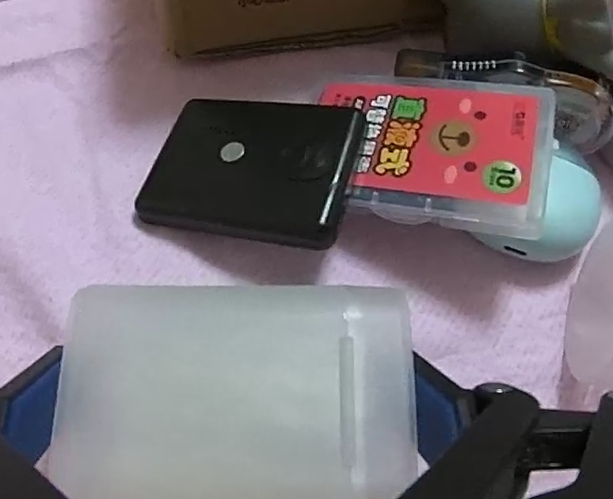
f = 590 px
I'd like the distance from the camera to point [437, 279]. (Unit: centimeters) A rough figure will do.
around 19 cm

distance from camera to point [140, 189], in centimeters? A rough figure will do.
around 19 cm

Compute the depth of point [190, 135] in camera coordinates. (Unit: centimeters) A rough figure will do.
around 20 cm

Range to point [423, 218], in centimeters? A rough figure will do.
around 18 cm

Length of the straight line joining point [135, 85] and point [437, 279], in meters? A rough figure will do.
around 0.13 m

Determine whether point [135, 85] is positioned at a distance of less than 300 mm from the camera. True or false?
true

